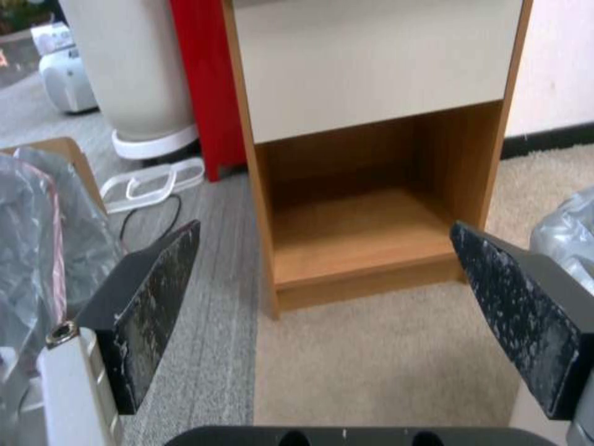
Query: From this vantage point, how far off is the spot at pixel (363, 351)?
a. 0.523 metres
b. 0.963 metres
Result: a
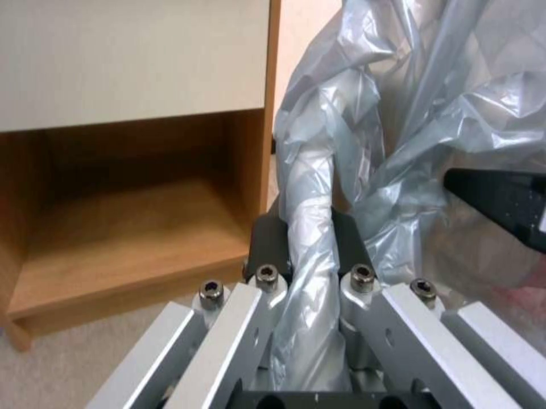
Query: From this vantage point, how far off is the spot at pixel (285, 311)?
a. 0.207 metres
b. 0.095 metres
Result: b
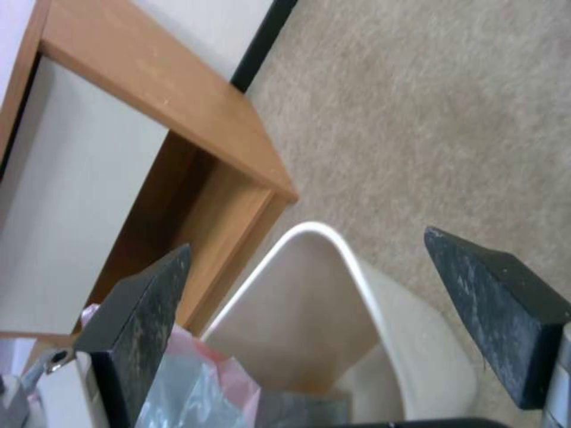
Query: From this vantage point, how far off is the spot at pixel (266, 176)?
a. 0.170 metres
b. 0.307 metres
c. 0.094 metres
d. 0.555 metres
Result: d
